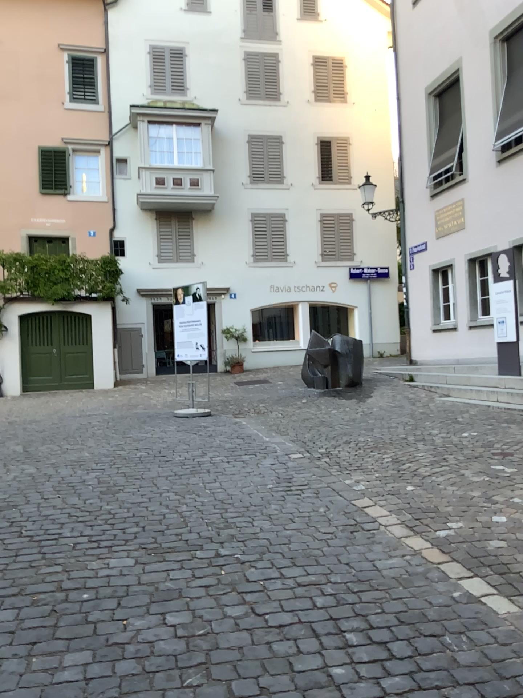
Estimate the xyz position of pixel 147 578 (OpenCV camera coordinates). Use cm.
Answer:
(-63, 132, 322)

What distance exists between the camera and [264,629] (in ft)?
8.66

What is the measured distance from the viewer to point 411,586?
306cm

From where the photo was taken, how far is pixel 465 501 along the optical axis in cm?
429

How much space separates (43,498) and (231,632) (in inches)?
114

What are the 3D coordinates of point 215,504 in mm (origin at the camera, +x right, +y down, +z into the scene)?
(-360, 1299, 4609)

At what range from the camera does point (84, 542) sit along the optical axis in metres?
3.79

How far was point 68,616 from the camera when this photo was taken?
282 centimetres

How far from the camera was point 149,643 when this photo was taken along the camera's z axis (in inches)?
99.9

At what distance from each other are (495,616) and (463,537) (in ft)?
3.14

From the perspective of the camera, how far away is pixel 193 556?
3520 mm

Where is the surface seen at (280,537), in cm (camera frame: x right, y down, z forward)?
(13, 130, 383)

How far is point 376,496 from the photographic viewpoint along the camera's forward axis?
15.1ft

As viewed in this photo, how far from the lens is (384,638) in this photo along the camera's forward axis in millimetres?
2566
